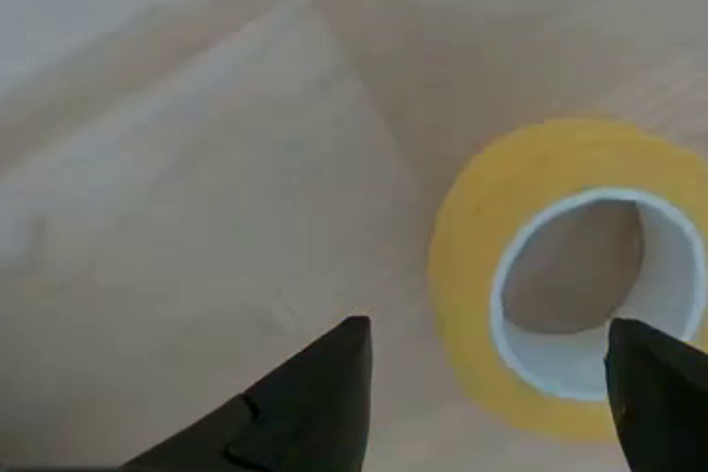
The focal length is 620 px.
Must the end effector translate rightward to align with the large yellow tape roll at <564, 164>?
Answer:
Yep.
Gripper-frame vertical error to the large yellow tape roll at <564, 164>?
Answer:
Up: 2.9 centimeters.
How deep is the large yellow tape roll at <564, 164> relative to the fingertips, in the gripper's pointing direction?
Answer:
1.0 centimeters.
